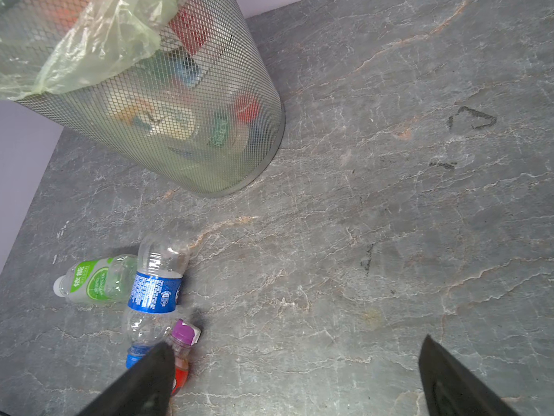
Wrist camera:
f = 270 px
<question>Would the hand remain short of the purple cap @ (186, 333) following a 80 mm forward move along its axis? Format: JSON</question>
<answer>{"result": true}</answer>
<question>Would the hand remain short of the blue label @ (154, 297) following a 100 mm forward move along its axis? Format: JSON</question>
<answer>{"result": true}</answer>
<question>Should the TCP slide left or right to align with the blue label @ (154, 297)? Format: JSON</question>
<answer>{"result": "left"}</answer>
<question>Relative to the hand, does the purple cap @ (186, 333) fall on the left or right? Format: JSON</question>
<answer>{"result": "left"}</answer>
